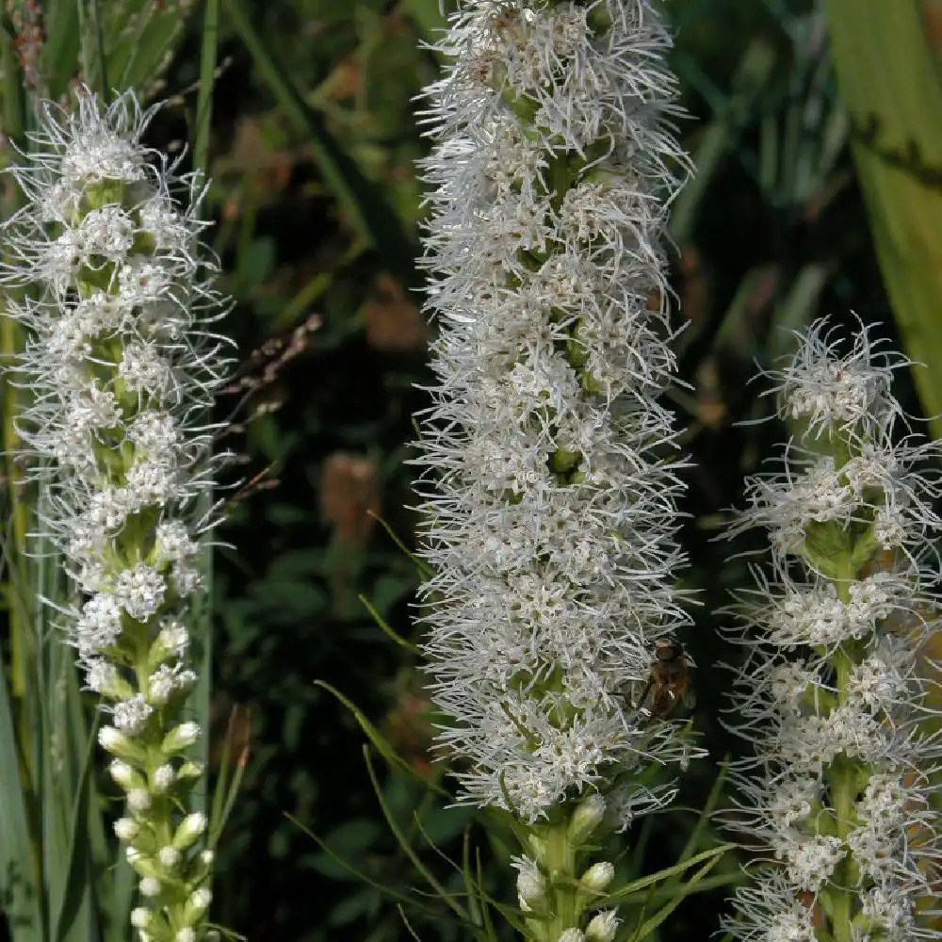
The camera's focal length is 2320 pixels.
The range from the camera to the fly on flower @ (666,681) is 35 centimeters.
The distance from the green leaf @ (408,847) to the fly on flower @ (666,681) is 5 centimeters.
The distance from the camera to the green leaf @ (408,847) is 34 centimeters.
